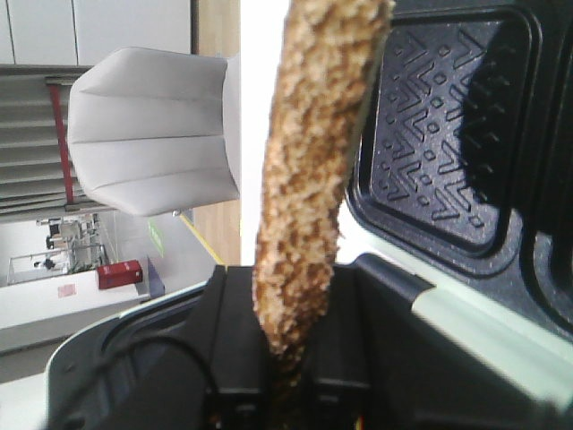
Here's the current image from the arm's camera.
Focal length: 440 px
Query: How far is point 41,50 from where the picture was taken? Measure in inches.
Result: Estimated at 98.1 in.
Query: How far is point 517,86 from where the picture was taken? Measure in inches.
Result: Estimated at 7.1 in.
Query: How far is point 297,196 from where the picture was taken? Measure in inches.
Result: Estimated at 3.0 in.
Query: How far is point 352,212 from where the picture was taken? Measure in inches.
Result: Estimated at 11.2 in.
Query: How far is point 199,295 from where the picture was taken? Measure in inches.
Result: Estimated at 9.7 in.
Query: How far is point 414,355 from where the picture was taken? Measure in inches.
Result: Estimated at 3.0 in.
